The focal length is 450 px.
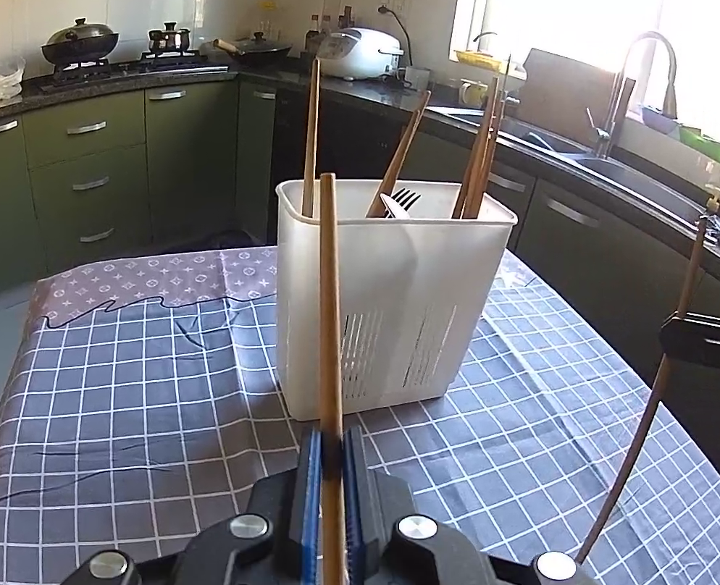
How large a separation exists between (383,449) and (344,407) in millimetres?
42

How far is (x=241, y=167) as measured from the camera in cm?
181.2

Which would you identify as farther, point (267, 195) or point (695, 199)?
point (267, 195)

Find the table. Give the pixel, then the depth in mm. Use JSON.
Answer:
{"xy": [130, 379], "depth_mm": 314}

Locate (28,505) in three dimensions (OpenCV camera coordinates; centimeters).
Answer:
(-21.2, 13.3, 20.2)

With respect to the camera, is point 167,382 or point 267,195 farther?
point 267,195

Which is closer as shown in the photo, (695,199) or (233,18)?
(695,199)

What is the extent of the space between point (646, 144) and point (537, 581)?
1.448 metres

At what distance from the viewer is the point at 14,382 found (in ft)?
0.938

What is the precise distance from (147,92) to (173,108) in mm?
132

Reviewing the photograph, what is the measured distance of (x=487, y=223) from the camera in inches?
10.10

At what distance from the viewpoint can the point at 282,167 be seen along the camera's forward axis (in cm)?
158.5

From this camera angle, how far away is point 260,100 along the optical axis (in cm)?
156.1

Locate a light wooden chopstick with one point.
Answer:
(329, 321)

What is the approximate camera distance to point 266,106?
1.541 meters

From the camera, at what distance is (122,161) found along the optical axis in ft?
4.818

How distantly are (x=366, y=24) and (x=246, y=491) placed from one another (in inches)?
78.44

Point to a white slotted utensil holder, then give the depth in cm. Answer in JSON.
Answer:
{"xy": [393, 306], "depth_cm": 27.1}

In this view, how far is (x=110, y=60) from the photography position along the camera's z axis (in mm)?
1618

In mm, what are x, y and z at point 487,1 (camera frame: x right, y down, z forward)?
(513, -1151, 1429)
